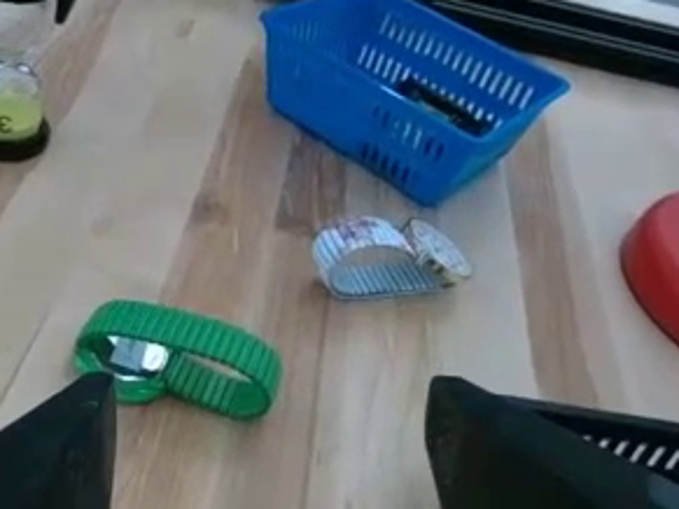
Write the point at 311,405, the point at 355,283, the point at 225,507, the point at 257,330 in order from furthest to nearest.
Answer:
the point at 355,283
the point at 257,330
the point at 311,405
the point at 225,507

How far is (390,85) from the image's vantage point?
528mm

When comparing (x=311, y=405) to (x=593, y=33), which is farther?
(x=593, y=33)

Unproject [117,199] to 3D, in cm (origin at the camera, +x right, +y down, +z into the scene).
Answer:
(-11.4, -2.8, 37.9)

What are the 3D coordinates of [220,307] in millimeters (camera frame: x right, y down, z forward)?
(-55, 24, 345)

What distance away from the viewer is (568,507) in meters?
0.08

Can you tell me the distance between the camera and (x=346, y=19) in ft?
1.69

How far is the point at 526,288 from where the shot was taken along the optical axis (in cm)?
41.4

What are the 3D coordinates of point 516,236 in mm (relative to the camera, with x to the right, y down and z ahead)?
(95, -9, 446)

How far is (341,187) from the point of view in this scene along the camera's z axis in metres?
0.44

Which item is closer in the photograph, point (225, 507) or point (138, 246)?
point (225, 507)

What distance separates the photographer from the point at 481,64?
1.612ft

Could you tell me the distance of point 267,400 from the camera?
29.0 cm

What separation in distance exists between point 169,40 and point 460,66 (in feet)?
0.63

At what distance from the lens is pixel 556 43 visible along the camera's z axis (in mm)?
639

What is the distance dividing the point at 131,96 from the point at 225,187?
0.317ft

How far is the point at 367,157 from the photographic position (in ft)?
1.48

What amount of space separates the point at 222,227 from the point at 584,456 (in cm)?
31.5

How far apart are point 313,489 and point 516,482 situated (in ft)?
0.71

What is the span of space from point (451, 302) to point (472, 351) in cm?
3.1

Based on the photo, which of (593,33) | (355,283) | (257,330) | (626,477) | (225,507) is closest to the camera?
(626,477)

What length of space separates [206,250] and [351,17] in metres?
0.23

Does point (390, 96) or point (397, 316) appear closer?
point (397, 316)
